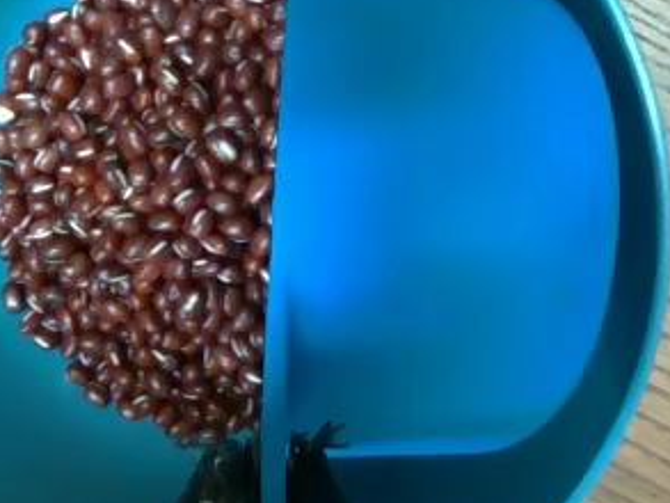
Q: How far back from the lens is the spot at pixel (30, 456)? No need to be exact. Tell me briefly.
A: Depth: 17 cm.
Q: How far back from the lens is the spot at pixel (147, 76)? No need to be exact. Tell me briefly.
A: Depth: 17 cm.
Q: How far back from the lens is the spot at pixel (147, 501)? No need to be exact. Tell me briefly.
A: Depth: 18 cm.
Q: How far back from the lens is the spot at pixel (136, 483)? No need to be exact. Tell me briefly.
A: Depth: 18 cm.
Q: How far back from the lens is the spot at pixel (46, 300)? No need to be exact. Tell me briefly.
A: Depth: 19 cm.
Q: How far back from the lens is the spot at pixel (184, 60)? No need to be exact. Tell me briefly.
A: Depth: 17 cm.
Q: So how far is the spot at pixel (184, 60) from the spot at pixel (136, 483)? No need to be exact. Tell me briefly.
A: ~10 cm
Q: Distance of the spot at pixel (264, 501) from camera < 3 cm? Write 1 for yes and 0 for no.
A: 0
